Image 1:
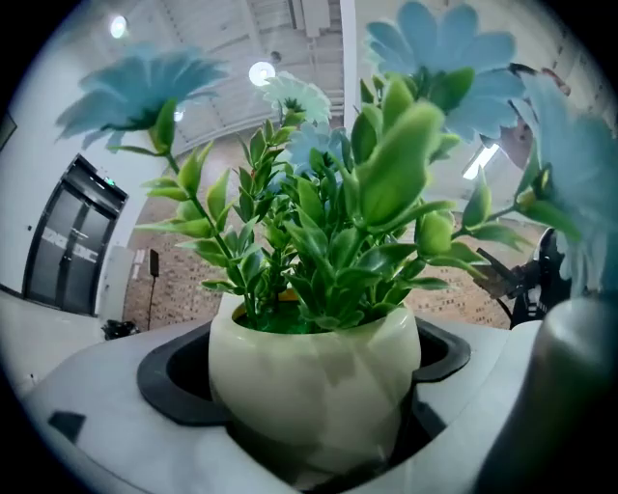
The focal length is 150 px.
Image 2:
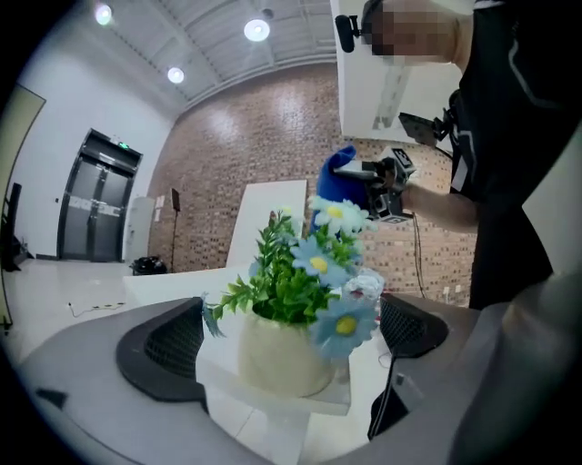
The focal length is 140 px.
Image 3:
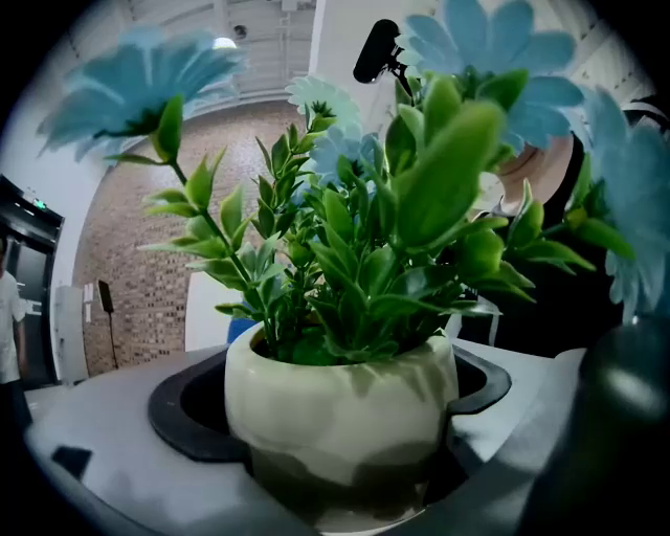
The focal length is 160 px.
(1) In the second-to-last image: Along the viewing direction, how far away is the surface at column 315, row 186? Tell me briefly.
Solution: About 5.5 ft.
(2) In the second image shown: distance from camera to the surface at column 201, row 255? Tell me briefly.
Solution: About 6.5 ft from the camera.
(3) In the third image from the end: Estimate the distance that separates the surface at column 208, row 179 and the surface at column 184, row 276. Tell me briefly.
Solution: Roughly 6.4 ft.
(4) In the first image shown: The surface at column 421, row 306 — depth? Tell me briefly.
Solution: Approximately 4.0 ft.
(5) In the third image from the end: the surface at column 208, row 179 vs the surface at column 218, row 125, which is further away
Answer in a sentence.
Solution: I think the surface at column 218, row 125.
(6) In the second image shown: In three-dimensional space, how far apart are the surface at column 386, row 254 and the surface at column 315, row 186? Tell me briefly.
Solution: 3.9 ft
